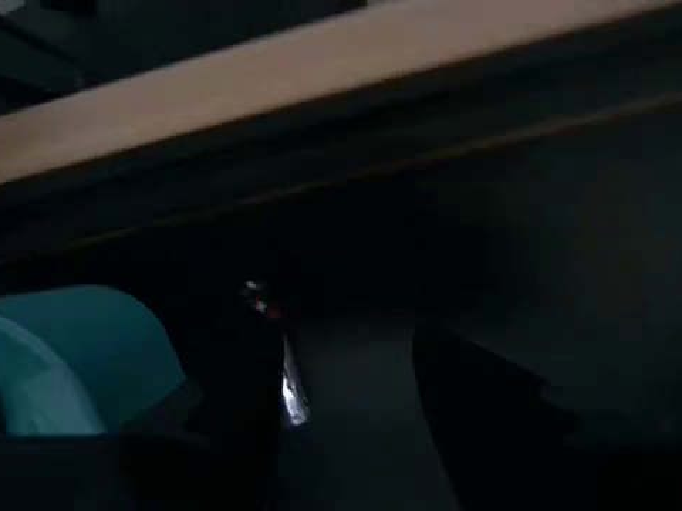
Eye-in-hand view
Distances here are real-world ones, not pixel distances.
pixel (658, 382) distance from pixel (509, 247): 2.3 inches
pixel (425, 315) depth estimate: 5.5 inches
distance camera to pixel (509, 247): 5.3 inches
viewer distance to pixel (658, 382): 5.5 inches
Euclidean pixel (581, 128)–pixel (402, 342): 3.1 inches
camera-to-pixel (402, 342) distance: 5.5 inches
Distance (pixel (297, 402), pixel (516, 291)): 2.9 inches
